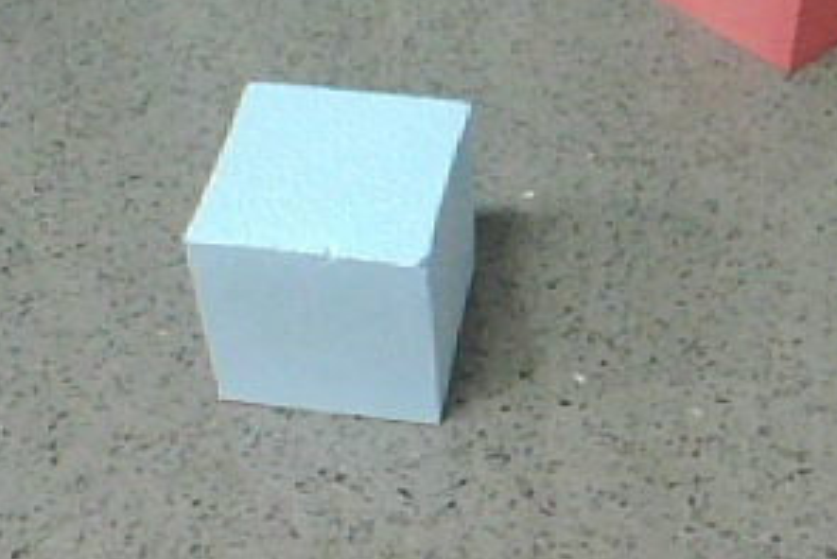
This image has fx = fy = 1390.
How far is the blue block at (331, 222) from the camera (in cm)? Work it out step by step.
Actual span ≈ 8.2 cm
Edge pixels: (313, 408), (345, 91)
Span in pixels = √((345 - 313)² + (408 - 91)²) = 319 px
Depth = focal length · actual span / span in pixels = 1390 · 8.2 / 319 = 35.7 cm
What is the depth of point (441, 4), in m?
0.48
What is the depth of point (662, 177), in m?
0.42
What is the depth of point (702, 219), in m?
0.41
